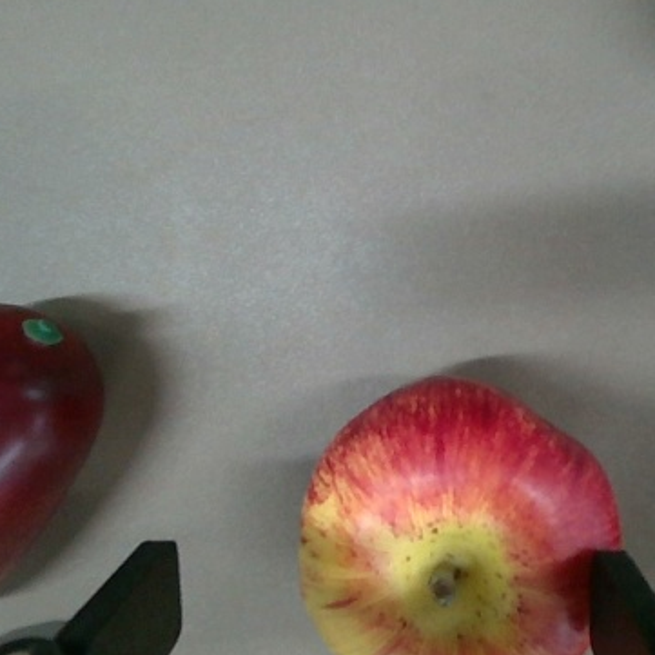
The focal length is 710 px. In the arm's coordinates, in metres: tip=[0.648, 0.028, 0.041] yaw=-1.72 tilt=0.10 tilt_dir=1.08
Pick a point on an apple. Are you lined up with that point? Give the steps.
Apple: at (456, 547)
Where the gripper would land: (384, 583)
Offset right in the image ≈ 0.019 m
Offset up in the image ≈ 0.016 m
Image right, in the arm's axes = (cos(yaw), sin(yaw)) = (cos(-1.72), sin(-1.72)) = (-0.149, -0.989)
Image up, in the arm's axes = (-sin(yaw), cos(yaw)) = (0.989, -0.149)
Move = offset right × image right + offset up × image up = 0.019 × (-0.149, -0.989) + 0.016 × (0.989, -0.149) = (0.013, -0.021) m
Target = tip + move = (0.648, 0.028) + (0.013, -0.021) = (0.661, 0.007) m
Distance to move = √(0.013² + (-0.021)²) = 0.025 m
Lined up (within 0.02 m)? 0.025 ≥ 0.02, so no
